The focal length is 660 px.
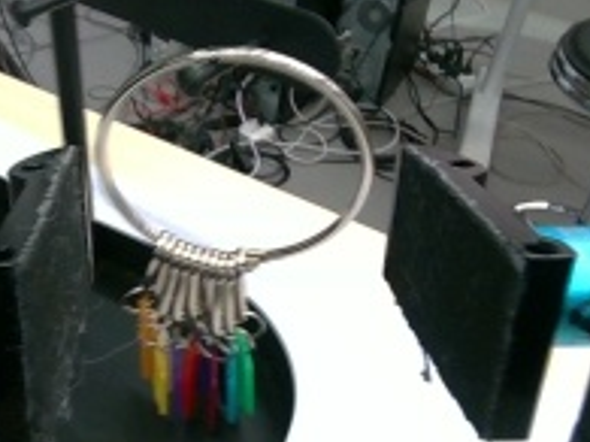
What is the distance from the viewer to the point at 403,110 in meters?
1.84

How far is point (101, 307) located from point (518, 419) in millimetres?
284

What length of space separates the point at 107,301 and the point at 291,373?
11.4 centimetres

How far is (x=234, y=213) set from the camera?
0.44m

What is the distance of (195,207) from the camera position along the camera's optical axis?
1.429 ft

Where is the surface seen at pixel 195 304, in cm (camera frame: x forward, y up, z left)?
(24.6, -3.2, 3.8)

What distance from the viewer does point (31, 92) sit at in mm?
516

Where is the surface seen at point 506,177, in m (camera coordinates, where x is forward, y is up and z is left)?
(1.664, 0.103, -0.492)

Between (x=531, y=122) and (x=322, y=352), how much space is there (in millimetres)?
1671

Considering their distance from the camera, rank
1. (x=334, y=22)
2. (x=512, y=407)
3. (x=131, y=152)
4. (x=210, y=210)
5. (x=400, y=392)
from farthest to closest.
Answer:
1. (x=334, y=22)
2. (x=131, y=152)
3. (x=210, y=210)
4. (x=400, y=392)
5. (x=512, y=407)

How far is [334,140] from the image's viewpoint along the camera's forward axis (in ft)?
5.53

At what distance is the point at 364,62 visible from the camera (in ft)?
5.59

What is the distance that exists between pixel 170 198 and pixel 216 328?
7.98 inches

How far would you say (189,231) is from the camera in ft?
1.37

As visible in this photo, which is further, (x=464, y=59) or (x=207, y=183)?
(x=464, y=59)

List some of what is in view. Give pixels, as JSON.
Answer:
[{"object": "ring", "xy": [234, 155]}]

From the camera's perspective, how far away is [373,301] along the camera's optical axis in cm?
37.8

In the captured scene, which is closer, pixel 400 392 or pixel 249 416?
pixel 249 416
